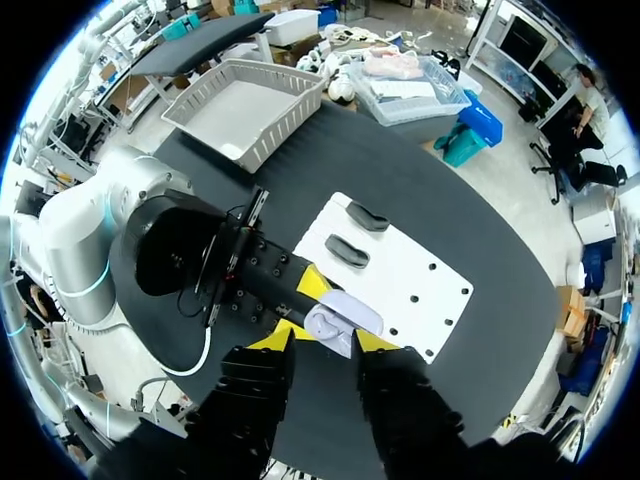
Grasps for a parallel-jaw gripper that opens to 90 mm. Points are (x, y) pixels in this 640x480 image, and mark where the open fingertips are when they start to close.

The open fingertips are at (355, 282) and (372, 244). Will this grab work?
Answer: Yes

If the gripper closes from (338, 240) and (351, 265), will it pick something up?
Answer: No

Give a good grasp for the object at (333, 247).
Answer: [[337, 267], [354, 240]]

